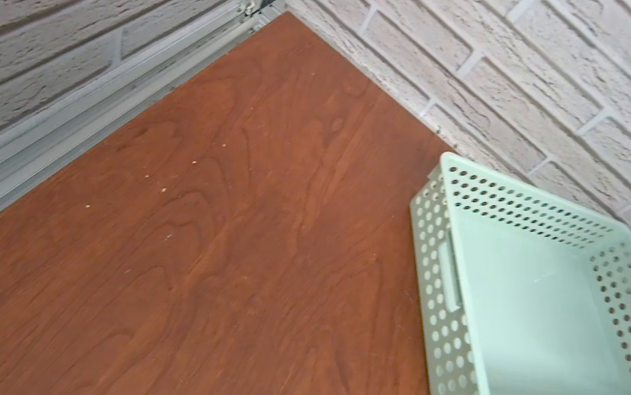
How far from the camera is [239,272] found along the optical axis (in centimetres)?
35.7

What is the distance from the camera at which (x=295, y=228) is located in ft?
1.31

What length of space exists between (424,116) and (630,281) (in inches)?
13.93

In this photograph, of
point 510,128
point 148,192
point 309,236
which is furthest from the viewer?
point 510,128

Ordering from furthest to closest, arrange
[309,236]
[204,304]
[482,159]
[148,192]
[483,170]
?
1. [482,159]
2. [483,170]
3. [309,236]
4. [148,192]
5. [204,304]

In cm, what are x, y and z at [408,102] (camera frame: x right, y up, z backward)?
(14.6, 13.6, -61.1)

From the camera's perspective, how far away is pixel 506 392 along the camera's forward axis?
39.2cm

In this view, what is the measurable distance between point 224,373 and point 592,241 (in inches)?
20.63

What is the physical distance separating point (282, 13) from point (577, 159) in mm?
471

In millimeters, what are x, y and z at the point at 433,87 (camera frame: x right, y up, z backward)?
(177, 152, -578)

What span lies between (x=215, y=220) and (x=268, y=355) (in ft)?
0.39

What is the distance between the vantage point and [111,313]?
1.008 ft

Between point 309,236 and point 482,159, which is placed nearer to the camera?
point 309,236

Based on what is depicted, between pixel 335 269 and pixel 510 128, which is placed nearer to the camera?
pixel 335 269

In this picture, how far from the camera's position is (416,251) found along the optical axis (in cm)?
43.8

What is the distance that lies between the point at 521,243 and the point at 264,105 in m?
0.37

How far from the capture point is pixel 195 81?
446mm

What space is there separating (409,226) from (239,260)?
20.2 cm

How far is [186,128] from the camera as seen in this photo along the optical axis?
0.41 m

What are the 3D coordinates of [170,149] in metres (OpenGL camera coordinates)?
(-0.131, 0.042, -0.392)

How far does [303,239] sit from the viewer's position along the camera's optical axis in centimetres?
39.8

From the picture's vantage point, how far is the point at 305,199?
42.2cm

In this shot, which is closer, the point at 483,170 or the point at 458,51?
the point at 483,170
